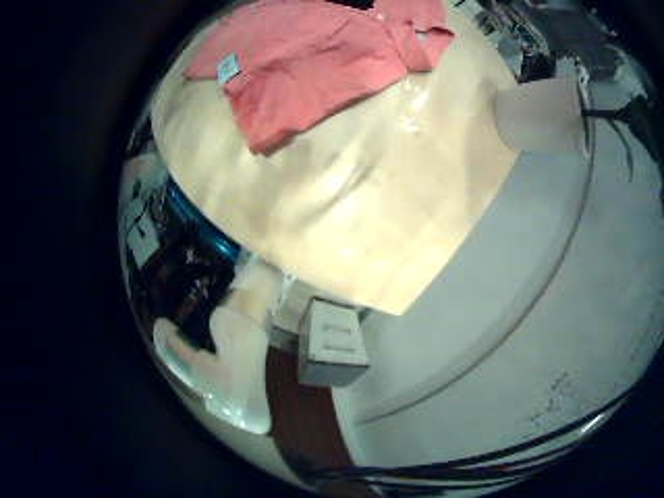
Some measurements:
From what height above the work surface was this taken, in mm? 264
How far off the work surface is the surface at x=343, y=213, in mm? 0
